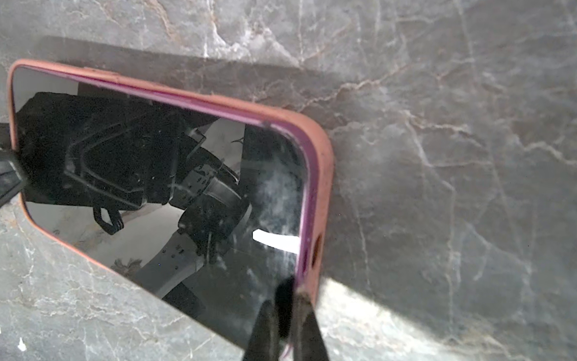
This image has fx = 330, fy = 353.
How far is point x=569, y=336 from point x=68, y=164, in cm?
17
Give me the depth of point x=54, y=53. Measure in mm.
142
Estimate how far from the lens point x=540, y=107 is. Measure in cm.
7
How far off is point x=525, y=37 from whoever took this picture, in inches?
3
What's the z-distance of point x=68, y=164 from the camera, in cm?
14
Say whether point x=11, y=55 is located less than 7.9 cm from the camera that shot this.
nope
